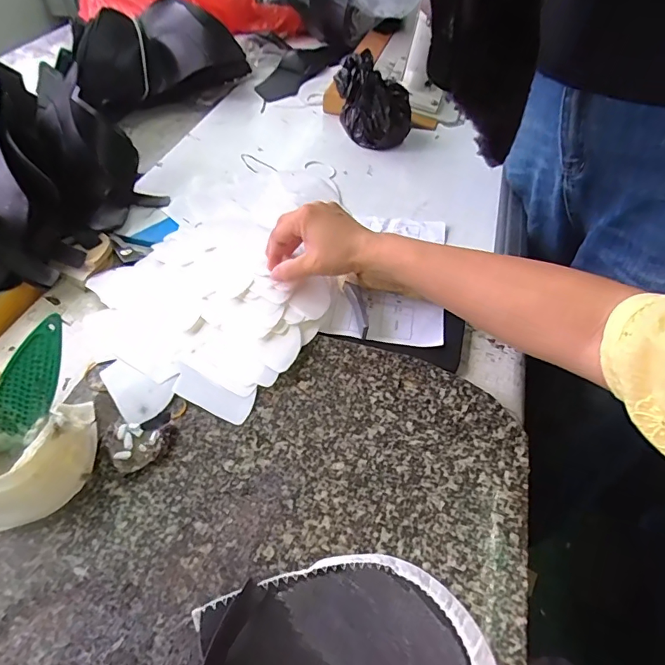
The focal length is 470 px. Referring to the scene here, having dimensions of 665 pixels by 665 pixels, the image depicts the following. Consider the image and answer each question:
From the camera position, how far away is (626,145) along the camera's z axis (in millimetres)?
453

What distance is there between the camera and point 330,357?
44.1 centimetres

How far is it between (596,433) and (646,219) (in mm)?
326

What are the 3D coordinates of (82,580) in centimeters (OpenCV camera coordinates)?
(-16.5, 16.4, 30.9)

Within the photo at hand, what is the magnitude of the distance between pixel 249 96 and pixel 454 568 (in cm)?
84.9

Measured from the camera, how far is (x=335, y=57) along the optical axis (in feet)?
3.610

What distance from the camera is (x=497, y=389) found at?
44.8 cm

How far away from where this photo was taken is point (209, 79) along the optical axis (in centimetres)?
91.2

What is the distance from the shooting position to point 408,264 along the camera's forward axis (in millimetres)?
407

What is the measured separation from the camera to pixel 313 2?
100.5 centimetres

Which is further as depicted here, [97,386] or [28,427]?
[97,386]

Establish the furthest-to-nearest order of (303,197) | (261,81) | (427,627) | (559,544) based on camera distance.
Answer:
1. (559,544)
2. (261,81)
3. (303,197)
4. (427,627)

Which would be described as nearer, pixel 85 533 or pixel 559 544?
pixel 85 533

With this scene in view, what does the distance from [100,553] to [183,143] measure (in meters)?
0.602

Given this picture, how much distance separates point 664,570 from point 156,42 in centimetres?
145.0

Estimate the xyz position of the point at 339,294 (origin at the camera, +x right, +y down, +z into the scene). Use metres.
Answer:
(0.007, -0.042, 0.509)

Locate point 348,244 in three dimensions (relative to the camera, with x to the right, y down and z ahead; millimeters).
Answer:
(14, -79, 420)

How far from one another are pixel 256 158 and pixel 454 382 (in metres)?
0.470

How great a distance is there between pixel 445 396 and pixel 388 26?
3.256 feet

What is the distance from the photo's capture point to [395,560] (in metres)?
0.319

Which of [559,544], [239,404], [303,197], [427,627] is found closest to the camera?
[427,627]

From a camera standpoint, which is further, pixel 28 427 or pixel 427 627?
pixel 28 427

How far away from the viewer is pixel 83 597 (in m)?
0.303
